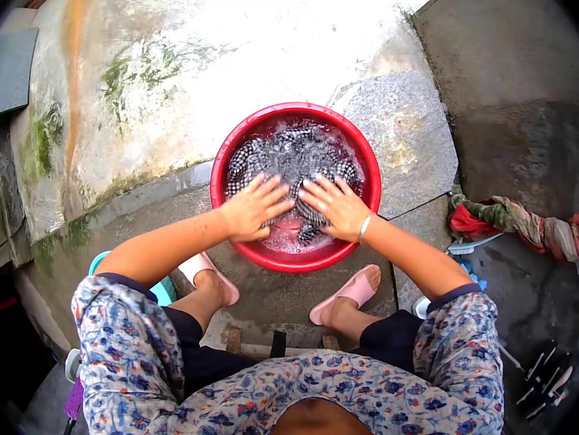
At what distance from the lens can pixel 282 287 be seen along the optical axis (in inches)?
24.91

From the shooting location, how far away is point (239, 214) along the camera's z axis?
0.415 m

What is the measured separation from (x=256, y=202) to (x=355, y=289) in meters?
0.377

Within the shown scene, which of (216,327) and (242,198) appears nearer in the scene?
(242,198)

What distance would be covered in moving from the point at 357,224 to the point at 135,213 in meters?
0.618

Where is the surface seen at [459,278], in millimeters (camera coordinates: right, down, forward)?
(252, 92, 251)

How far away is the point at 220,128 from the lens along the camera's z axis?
0.588 m

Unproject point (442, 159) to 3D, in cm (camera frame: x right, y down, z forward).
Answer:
(48.5, -18.0, 56.9)

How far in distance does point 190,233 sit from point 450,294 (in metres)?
0.404

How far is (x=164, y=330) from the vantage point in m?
0.219

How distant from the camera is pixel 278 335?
471 millimetres

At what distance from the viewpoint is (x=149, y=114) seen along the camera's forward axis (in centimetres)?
56.2

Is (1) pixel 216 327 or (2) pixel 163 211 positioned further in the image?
(1) pixel 216 327

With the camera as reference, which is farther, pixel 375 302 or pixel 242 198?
pixel 375 302

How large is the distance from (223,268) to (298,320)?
289 mm

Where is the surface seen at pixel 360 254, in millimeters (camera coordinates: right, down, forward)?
(207, 107, 621)

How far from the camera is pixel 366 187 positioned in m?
0.502

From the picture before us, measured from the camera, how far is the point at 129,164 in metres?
0.601

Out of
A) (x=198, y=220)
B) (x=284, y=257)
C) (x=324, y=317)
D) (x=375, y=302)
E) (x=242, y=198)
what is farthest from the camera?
(x=375, y=302)

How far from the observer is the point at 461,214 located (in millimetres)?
520

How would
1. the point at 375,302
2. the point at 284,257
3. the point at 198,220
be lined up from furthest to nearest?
the point at 375,302, the point at 284,257, the point at 198,220

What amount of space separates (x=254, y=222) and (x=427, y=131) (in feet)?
1.867

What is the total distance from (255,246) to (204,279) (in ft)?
0.541
